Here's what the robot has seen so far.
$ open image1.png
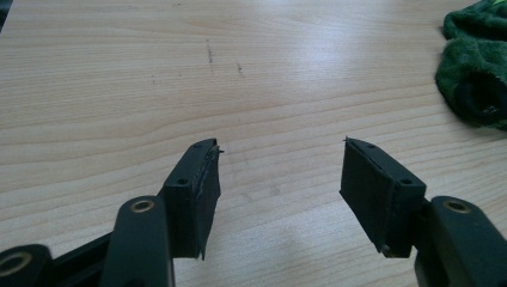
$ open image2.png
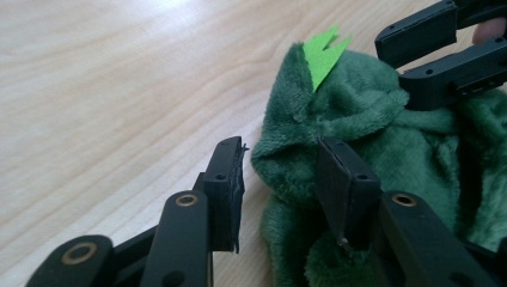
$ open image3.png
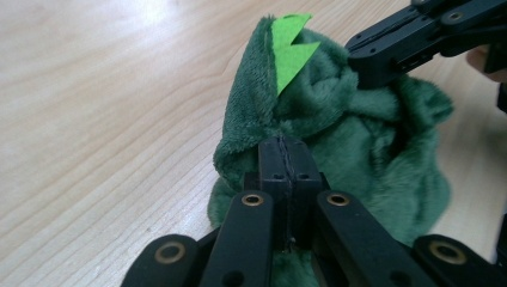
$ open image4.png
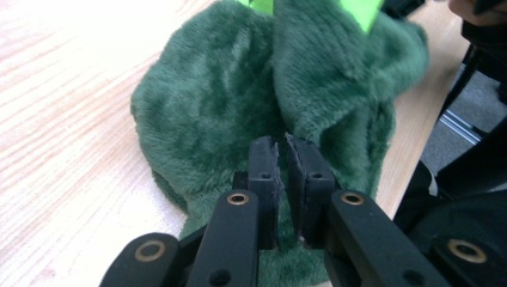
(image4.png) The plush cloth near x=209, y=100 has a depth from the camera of thirteen centimetres.
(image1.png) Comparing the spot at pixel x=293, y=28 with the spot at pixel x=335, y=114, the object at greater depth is the spot at pixel x=293, y=28.
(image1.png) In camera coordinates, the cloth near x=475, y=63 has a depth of twenty-one centimetres.
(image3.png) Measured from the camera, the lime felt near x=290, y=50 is eleven centimetres away.
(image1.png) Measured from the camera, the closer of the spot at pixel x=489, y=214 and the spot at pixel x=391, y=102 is the spot at pixel x=489, y=214.
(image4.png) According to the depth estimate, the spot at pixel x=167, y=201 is fifteen centimetres from the camera.
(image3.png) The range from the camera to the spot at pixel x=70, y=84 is twenty centimetres.
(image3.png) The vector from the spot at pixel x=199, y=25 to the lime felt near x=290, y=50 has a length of eighteen centimetres.
